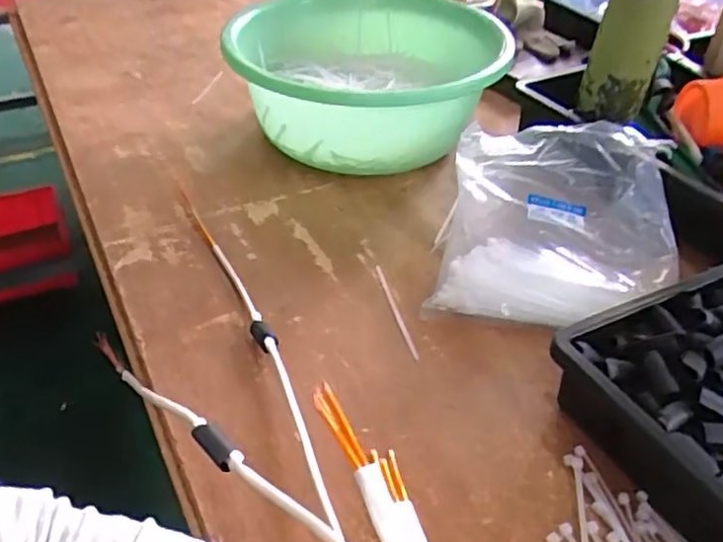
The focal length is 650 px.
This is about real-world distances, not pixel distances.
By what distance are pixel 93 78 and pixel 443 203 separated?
53.5 centimetres

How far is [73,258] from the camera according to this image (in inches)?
58.79

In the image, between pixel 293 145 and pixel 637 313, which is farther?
pixel 293 145

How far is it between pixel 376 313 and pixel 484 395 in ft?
0.378

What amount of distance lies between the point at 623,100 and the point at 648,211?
0.188 meters

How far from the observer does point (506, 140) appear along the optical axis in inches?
26.07

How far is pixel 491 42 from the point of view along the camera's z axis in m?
0.823

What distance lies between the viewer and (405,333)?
20.89 inches

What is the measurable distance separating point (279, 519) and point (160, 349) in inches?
7.21

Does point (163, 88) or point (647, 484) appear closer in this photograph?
point (647, 484)

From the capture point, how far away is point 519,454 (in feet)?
1.453

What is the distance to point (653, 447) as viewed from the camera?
0.394m

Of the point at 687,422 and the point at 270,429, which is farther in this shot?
the point at 270,429

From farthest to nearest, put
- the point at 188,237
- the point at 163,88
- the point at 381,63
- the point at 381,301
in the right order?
the point at 163,88
the point at 381,63
the point at 188,237
the point at 381,301

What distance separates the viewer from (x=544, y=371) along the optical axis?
1.631ft

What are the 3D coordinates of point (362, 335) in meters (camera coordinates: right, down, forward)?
(0.001, 0.052, 0.523)

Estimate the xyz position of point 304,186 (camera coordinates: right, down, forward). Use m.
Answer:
(-0.061, -0.090, 0.687)

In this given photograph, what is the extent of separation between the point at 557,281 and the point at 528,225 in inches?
2.59

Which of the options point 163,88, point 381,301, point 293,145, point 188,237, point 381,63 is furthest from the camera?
point 163,88

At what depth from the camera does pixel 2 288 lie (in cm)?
149.6

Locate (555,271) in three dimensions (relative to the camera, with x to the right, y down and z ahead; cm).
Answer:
(16.4, 0.0, 55.3)

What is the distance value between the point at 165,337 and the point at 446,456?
24.3cm

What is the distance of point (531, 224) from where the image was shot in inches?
23.10
